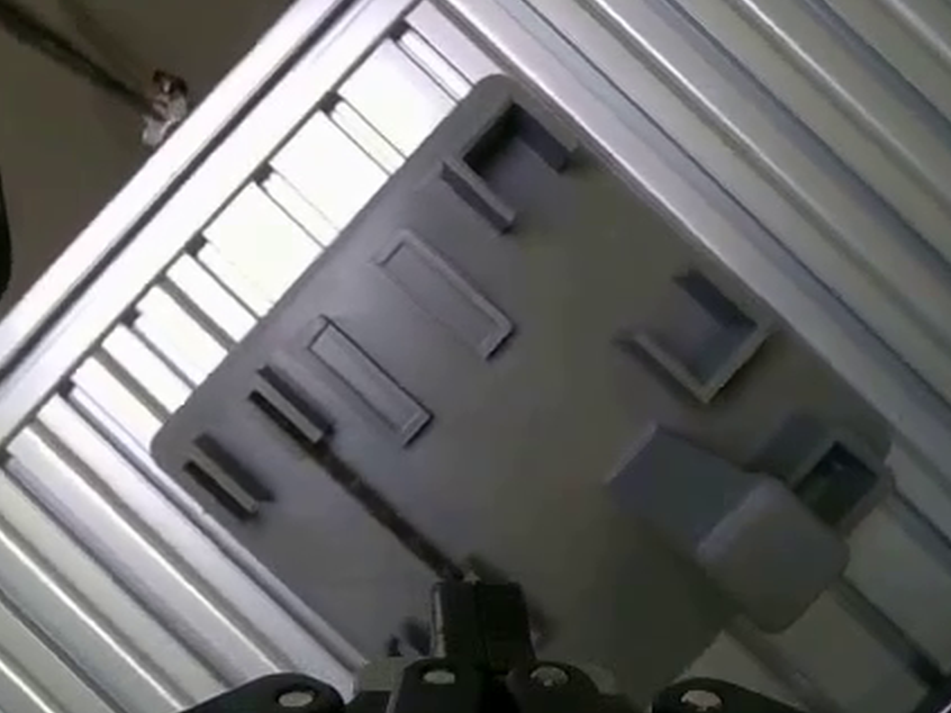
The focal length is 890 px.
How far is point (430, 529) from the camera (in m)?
0.35
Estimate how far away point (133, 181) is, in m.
0.36
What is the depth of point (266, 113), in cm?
35.8
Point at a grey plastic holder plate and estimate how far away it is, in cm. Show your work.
Pixel: (441, 394)
Opposite edges: (320, 258), (721, 623)
Apparent span = √((721 - 320)² + (623 - 258)²) = 542 px
True span ≈ 21.4 cm
Distance = focal length · true span / apparent span = 890 · 21.4 / 542 = 35.1 cm
